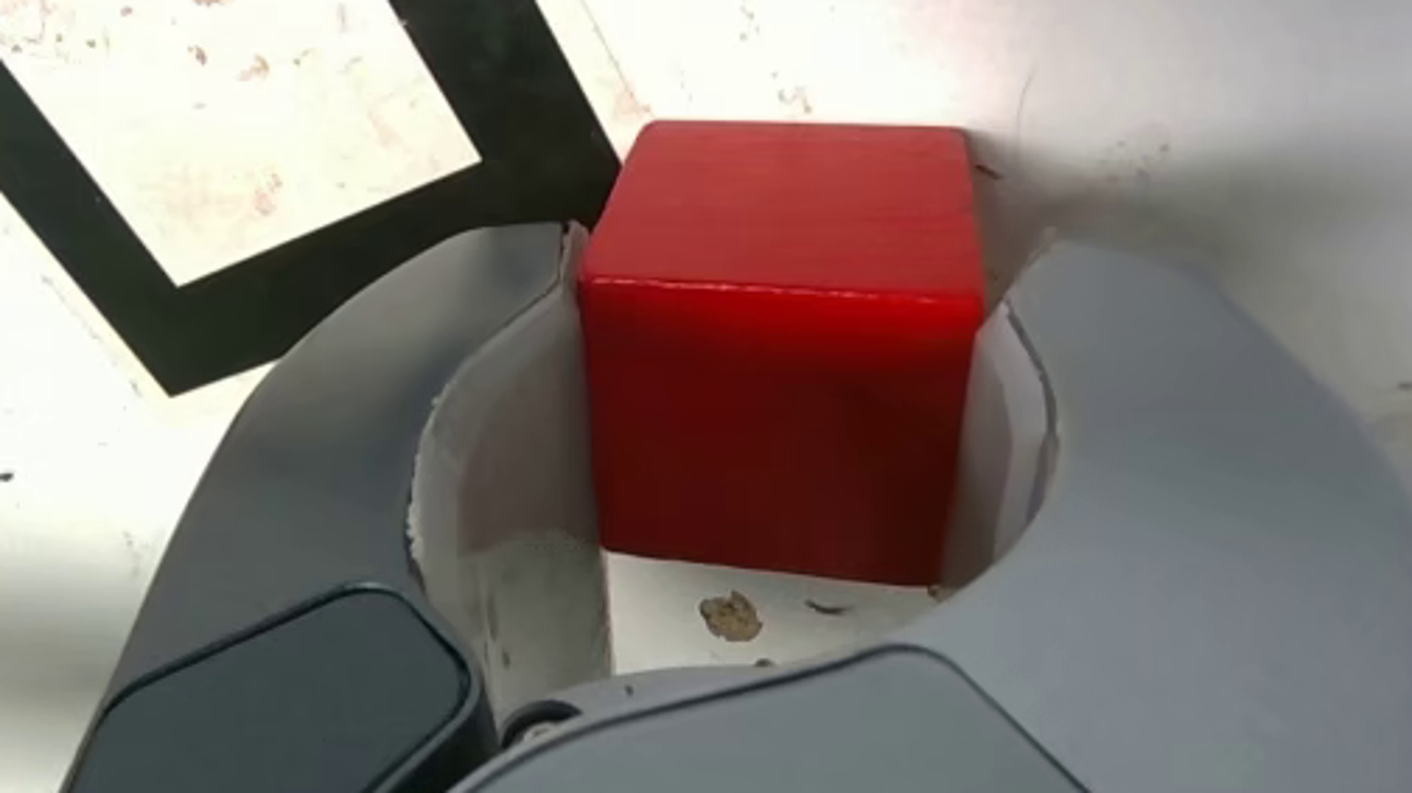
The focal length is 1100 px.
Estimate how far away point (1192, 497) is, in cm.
7.2
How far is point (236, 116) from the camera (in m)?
0.157
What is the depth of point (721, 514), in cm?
12.1
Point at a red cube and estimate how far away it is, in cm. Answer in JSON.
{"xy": [783, 399], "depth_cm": 11.2}
